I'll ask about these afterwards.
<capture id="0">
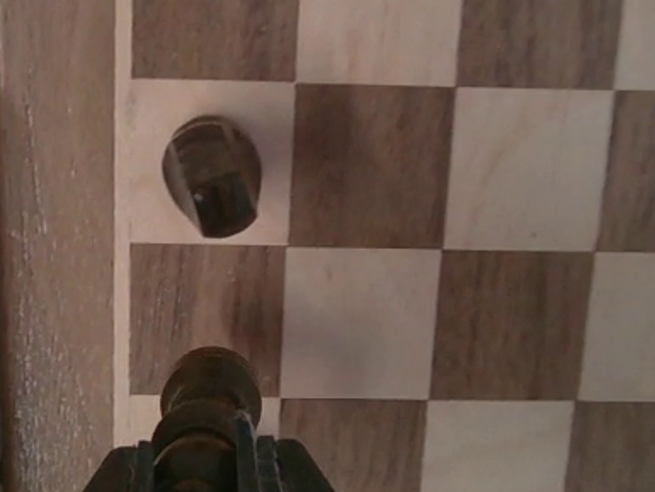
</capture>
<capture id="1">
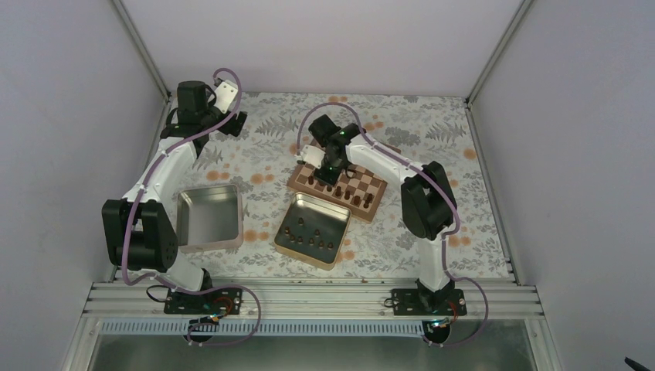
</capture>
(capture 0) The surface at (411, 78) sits 138 mm from the camera.
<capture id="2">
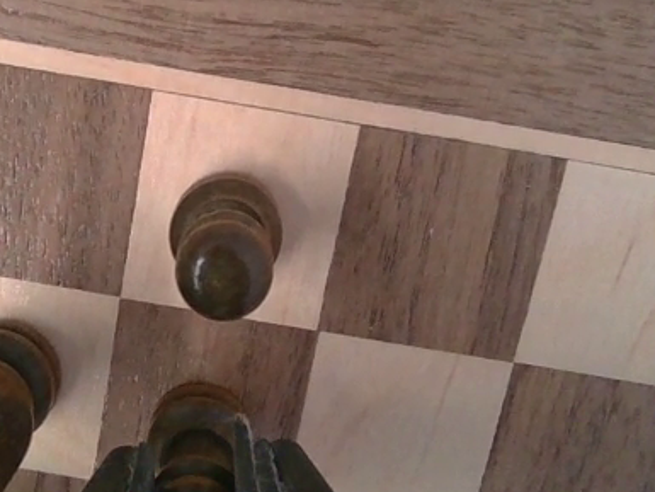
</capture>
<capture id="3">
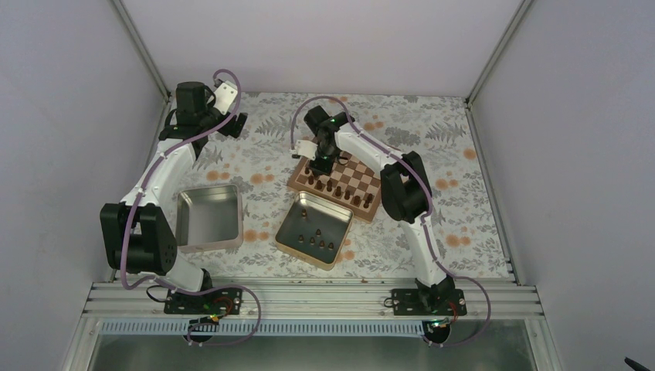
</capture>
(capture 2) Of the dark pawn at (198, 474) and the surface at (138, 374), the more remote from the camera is the surface at (138, 374).
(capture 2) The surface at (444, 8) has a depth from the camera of 102 mm.
